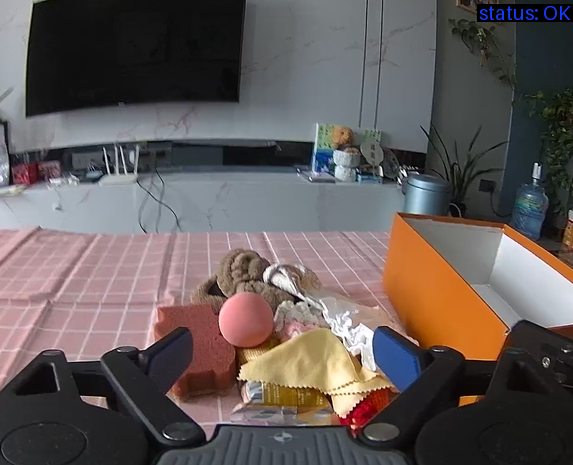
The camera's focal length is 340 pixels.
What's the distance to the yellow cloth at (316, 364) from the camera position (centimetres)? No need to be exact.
Estimated at 27 centimeters.
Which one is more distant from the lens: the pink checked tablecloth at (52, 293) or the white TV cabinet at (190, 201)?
The white TV cabinet is the farther one.
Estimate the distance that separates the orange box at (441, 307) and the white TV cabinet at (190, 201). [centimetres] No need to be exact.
I get 144 centimeters.
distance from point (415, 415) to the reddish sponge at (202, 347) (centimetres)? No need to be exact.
They're about 27 centimeters apart.
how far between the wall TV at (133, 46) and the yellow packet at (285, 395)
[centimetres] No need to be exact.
The distance is about 175 centimeters.
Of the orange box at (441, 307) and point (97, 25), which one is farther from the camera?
Point (97, 25), it's more distant.
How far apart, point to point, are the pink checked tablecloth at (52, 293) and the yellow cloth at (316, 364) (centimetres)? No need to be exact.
Roughly 40 centimeters in a straight line.
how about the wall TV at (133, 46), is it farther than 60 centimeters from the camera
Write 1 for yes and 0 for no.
1
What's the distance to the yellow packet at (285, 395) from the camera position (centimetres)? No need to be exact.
It's about 25 centimeters away.
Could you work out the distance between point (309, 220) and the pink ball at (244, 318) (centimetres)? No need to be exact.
Around 146 centimeters, point to point.
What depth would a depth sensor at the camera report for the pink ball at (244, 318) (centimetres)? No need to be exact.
Maybe 30 centimeters.
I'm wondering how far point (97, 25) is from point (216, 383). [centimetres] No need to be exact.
Around 183 centimeters.
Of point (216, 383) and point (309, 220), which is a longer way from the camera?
Probably point (309, 220).
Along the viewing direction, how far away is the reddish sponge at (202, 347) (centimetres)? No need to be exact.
Depth: 30 centimeters.
